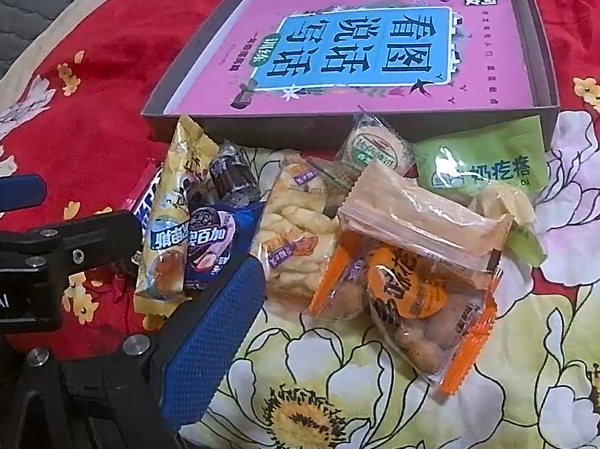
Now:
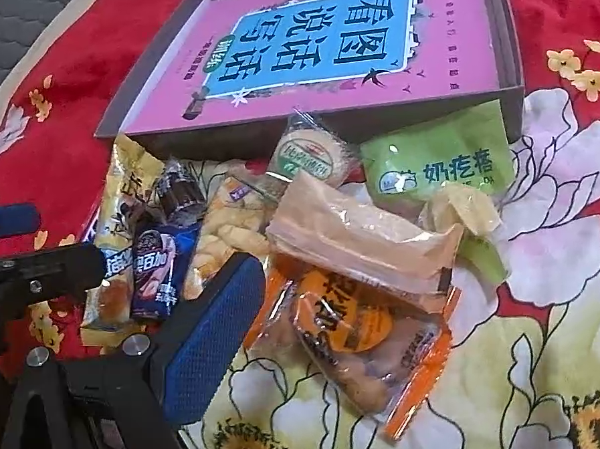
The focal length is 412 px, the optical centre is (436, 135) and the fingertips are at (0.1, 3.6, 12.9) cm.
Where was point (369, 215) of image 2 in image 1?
[437, 202]
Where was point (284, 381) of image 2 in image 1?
[341, 349]
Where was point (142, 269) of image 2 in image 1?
[195, 243]
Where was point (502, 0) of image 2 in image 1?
[537, 29]
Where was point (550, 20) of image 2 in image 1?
[575, 51]
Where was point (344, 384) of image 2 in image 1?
[404, 347]
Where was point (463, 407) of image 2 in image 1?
[503, 369]
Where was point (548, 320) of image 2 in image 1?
[576, 297]
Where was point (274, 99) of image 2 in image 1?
[326, 97]
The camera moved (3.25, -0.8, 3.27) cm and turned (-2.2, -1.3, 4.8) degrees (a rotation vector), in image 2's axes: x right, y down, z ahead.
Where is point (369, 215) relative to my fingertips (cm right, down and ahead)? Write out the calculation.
In image 1: (437, 202)
Lens distortion: small
Corrected for the turn = (437, 202) rotated by (2.2, 1.3, -4.8) degrees = (451, 185)
Parallax in x = 451 - 369 = 82 px
Pixels from centre = 451 - 436 = 15 px
Depth = (focal length * move right - pixels from centre * move ahead) / parallax = (412 * 3.25 - 15 * 3.27) / 82 = (1339 - 49.05) / 82 = 1289.95 / 82 = 15.7 cm
Right of the camera = (x - centre x) * depth / focal length = (369 - 436) * 15.7 / 412 = -2.6 cm
Down from the camera = (y - centre y) * depth / focal length = (215 - 135) * 15.7 / 412 = 3.0 cm
From the fingertips = (right, down, depth) - fingertips = (-2.6, 3.0, 15.7) - (0.1, 3.6, 12.9) = (-2.7, -0.6, 2.8) cm
Is that point where the fingertips would close? no
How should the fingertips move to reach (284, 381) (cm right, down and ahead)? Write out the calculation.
In image 1: (341, 349)
Lens distortion: too large to triangulate
Estimated depth: about 14.5 cm
Right of the camera: about -6.6 cm
Down from the camera: about 10.6 cm
From the fingertips = (right, down, depth) - fingertips = (-6.6, 10.6, 14.5) - (0.1, 3.6, 12.9) = (-6.7, 7.0, 1.6) cm
Is that point where the fingertips would close? no
